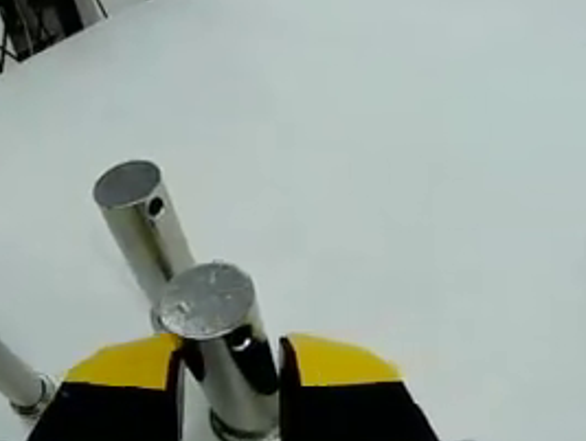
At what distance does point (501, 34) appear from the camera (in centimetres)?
29.4

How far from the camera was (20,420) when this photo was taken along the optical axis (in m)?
0.133

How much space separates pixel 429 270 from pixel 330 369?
0.084 metres

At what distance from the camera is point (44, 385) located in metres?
0.138

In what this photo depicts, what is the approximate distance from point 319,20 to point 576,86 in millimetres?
204

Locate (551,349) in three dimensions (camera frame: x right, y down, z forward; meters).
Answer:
(0.088, 0.047, 0.135)

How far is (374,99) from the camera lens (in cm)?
25.2

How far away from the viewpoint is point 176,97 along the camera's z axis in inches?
11.07

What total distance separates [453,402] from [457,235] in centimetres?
6.9

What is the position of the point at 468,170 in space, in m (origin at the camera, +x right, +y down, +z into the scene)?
(0.081, -0.020, 0.202)

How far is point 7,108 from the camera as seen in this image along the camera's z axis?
0.309 m

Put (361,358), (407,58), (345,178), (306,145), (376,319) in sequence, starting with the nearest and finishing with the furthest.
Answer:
(361,358) < (376,319) < (345,178) < (306,145) < (407,58)

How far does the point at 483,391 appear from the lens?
131 mm

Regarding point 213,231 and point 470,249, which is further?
point 213,231

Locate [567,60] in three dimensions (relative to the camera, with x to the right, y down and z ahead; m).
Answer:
(0.188, -0.094, 0.259)

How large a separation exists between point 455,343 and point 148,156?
0.584 ft

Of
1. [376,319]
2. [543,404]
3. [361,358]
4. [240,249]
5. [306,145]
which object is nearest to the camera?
[361,358]

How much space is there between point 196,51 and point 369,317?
0.844ft

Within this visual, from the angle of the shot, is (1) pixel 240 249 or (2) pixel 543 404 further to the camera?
(1) pixel 240 249

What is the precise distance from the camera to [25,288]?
0.177 metres

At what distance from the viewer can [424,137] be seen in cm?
22.3

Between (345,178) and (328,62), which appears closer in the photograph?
(345,178)

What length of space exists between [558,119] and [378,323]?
15.5 cm
